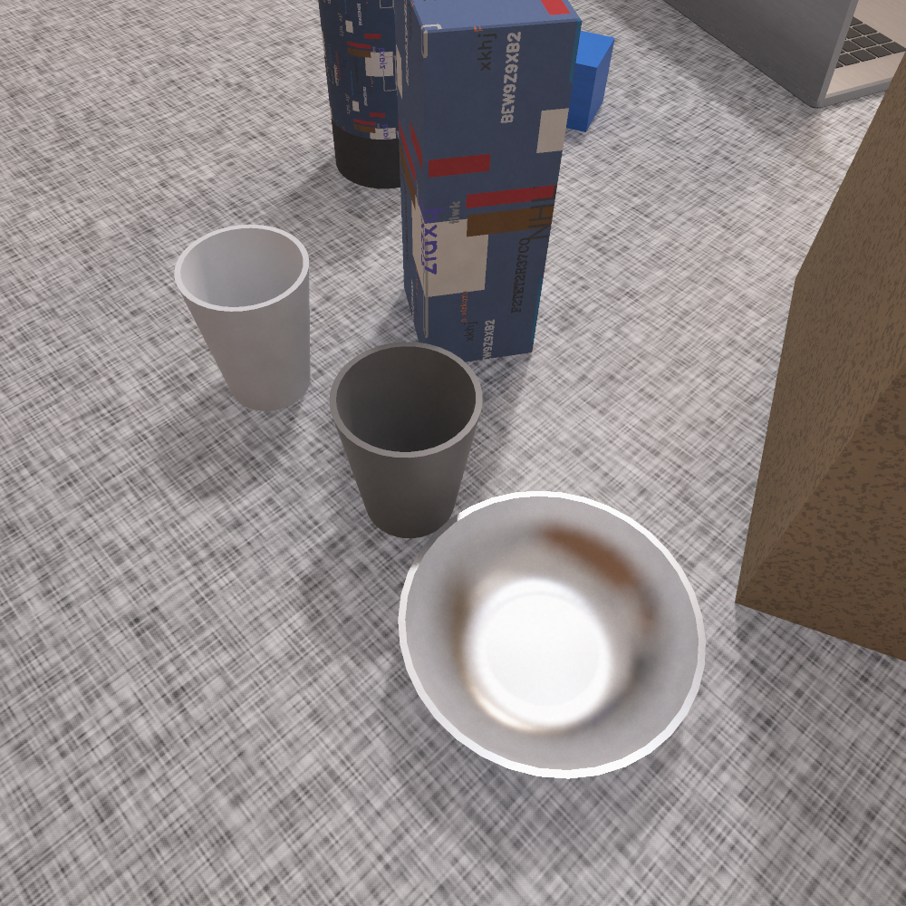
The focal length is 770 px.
dist the box at (480, 163) to the bowl at (552, 634)? Roughly is fine.
Answer:
It comes to 0.22 metres.
Estimate how far from the lens the box at (480, 163) is. Roughly is fine.
Answer:
I'd say 0.36 metres.
How far into the scene is the cup at (407, 418), counting from the camera? Roughly is fine.
Answer:
The cup at (407, 418) sits about 0.40 metres away.
Which lies at a shorter distance from the camera: the point at (504, 119) or the point at (548, 303)?
Answer:
That would be the point at (504, 119).
What is the distance between the camera and the bowl at (552, 634)? Roughly is fine.
Answer:
That's 0.36 metres.
Please compute the straight-line distance between the point at (548, 303) and the cup at (407, 418). Roughly is fine.
Answer:
My estimate is 0.16 metres.
